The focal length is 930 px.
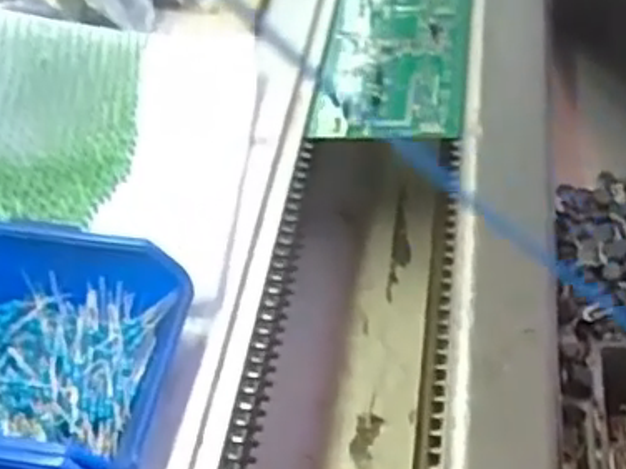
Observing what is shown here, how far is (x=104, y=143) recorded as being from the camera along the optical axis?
0.572m

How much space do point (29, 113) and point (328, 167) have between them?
24.4 centimetres

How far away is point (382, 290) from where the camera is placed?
2.044 ft

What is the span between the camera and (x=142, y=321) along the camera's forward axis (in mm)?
450

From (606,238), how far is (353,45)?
23.0cm

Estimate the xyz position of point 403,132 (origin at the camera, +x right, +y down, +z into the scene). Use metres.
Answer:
(0.055, -0.063, 0.576)

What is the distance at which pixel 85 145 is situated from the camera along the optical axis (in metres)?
0.570

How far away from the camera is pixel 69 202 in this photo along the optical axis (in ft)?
1.775

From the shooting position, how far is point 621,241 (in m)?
0.523

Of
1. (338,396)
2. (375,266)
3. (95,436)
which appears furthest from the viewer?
(375,266)

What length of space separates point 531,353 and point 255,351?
0.446 feet

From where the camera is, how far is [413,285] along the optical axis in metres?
0.610

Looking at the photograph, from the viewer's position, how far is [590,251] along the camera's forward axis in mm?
518

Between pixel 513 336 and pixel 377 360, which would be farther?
pixel 377 360

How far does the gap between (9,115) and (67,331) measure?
177 mm

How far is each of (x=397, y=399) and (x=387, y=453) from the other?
35 millimetres

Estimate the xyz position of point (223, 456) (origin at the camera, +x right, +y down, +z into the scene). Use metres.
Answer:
(-0.041, 0.103, 0.428)

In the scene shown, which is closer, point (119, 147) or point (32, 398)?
point (32, 398)

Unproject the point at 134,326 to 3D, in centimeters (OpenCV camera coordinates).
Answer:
(-8.7, 4.5, 44.9)

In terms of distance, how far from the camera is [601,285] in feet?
1.669

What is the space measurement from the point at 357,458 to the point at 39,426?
192mm

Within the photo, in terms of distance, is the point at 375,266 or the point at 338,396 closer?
the point at 338,396

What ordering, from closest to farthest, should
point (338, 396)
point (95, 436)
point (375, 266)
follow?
point (95, 436)
point (338, 396)
point (375, 266)
